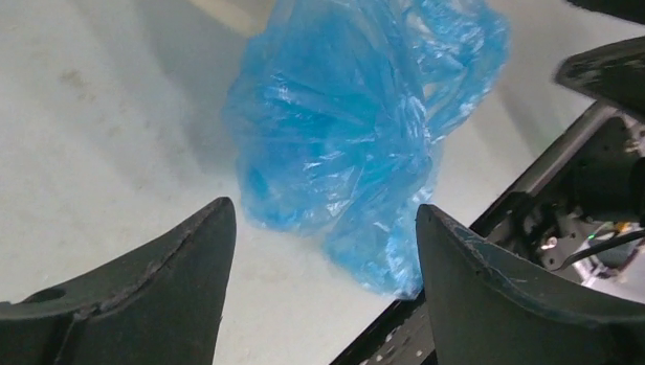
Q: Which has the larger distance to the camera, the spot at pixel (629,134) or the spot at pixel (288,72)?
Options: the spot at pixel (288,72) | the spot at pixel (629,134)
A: the spot at pixel (629,134)
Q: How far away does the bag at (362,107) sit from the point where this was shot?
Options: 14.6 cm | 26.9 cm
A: 26.9 cm
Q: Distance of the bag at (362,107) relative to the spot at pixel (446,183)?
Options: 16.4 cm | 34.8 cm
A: 16.4 cm
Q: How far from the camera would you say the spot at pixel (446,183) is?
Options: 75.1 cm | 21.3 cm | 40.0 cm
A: 40.0 cm
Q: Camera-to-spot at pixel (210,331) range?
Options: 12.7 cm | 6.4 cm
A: 12.7 cm
